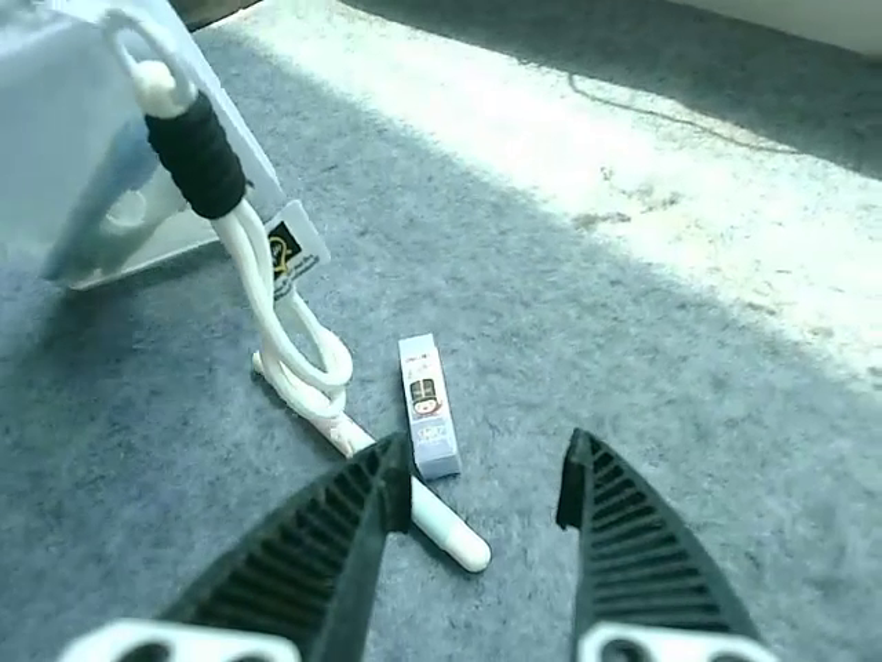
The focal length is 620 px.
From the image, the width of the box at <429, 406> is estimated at 1.7 centimeters.
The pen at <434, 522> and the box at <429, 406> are 4.7 centimeters apart.
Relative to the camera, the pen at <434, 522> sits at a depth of 23.0 centimeters.
